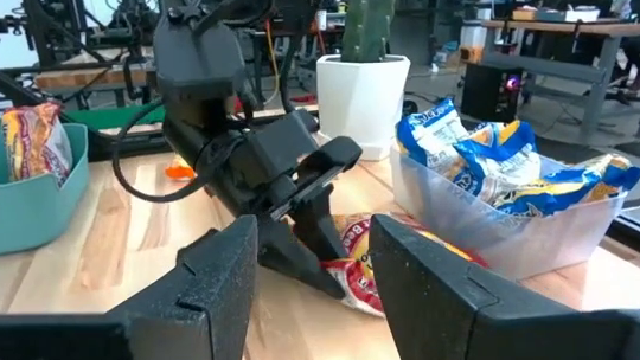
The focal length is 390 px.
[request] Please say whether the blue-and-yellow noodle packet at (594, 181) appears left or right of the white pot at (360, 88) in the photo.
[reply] right
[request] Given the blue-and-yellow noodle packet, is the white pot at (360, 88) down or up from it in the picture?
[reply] up
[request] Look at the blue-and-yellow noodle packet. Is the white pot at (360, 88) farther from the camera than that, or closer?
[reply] farther
